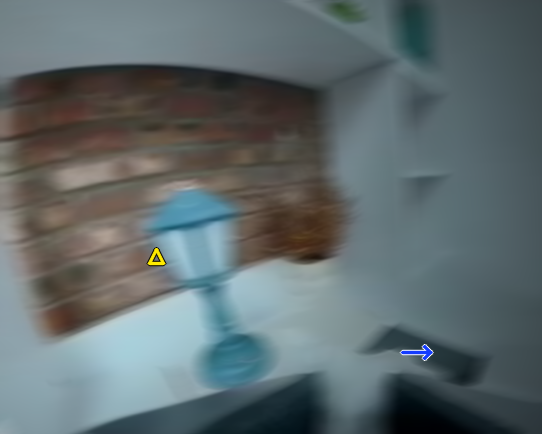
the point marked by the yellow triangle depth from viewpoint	50.8 centimeters.
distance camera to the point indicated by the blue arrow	20.3 centimeters.
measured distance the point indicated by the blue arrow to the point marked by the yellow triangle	51.6 centimeters.
